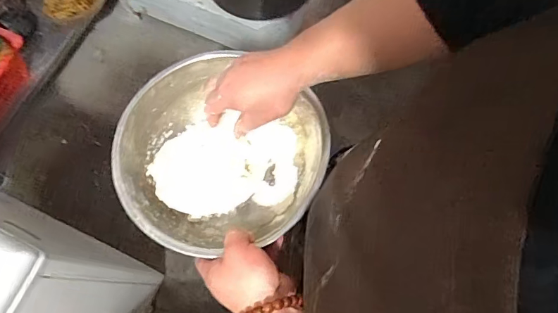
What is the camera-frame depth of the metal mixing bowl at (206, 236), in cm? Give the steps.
Edge pixels: (111, 155), (329, 155)
Physical size across the view ≈ 29.6 cm
Size in the image = 329 - 111 = 218 px
Focal length ≈ 420 px
Depth = focal length · physical size / size in the image = 420 · 29.6 / 218 = 57.0 cm
